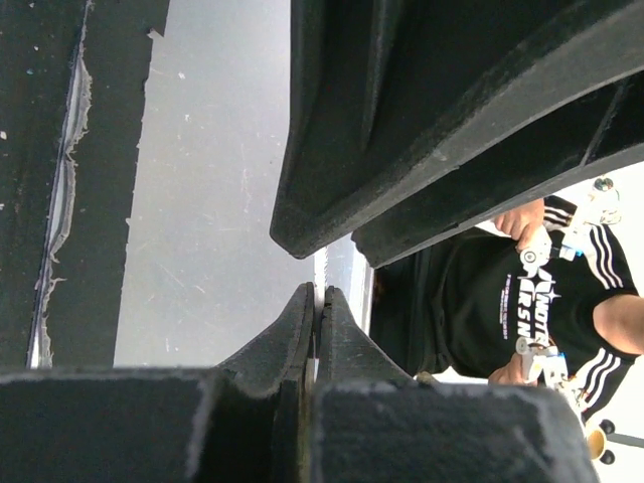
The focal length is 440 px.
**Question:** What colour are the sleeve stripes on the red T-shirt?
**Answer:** The T-shirt is black, with white stripes.

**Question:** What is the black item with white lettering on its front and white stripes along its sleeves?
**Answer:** A T-shirt

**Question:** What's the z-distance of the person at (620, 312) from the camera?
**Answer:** about 32.2 in

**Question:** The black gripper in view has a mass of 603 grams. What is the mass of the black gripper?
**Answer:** 603 grams

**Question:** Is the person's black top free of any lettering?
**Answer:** No, it has white lettering.

